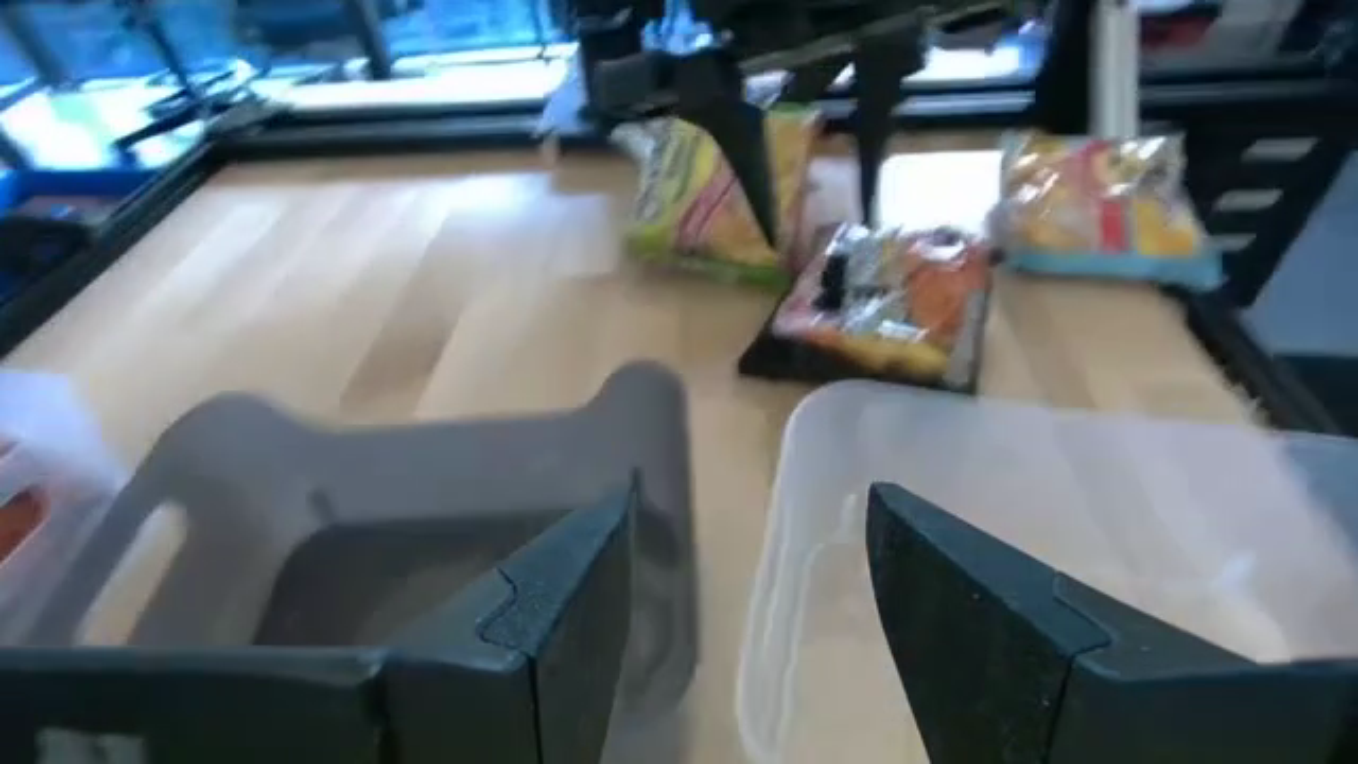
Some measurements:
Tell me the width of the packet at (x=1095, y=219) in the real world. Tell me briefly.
In reality, the packet at (x=1095, y=219) is 4.5 inches wide.
